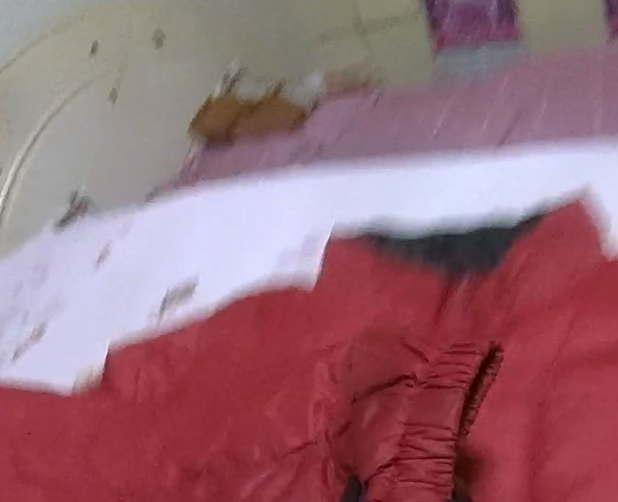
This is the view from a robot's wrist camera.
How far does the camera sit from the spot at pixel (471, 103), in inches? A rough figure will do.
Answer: ~60 inches.
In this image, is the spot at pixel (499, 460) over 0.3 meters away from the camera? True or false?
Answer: False.
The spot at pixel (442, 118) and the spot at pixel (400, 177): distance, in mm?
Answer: ~1062 millimeters.
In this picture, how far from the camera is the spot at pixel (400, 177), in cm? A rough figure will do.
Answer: ~52 centimeters.
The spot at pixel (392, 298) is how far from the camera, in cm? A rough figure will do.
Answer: ~32 centimeters.
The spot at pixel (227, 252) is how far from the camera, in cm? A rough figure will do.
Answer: ~51 centimeters.
